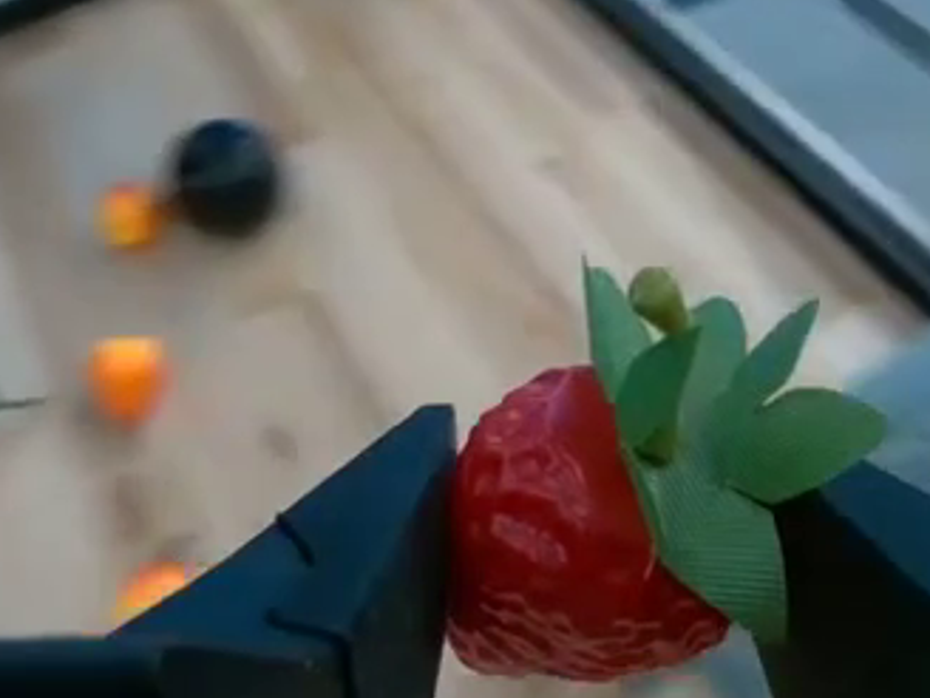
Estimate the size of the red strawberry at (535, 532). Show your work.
Real span ≈ 2.8 cm
Endpoints: (478, 423), (612, 676)
Apparent span = sqrt((612 - 478)^2 + (676 - 423)^2) = 286 px
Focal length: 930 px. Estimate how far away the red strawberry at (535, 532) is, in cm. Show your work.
Distance from the camera = focal length * real span / apparent span = 930 * 2.8 / 286 = 9.1 cm
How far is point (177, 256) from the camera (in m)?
0.47
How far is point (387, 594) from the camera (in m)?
0.07
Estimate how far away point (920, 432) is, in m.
0.24
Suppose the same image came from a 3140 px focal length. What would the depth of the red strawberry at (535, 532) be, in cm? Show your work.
Distance from the camera = focal length * real span / apparent span = 3140 * 2.8 / 286 = 30.7 cm
